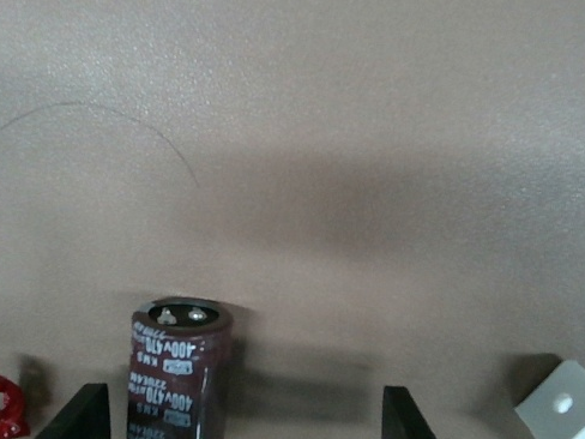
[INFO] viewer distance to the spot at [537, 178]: 5.7 inches
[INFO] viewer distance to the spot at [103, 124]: 5.6 inches
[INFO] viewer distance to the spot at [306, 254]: 5.9 inches
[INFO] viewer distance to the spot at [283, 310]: 6.0 inches
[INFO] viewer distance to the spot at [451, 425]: 6.2 inches
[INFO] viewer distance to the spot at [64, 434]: 4.6 inches
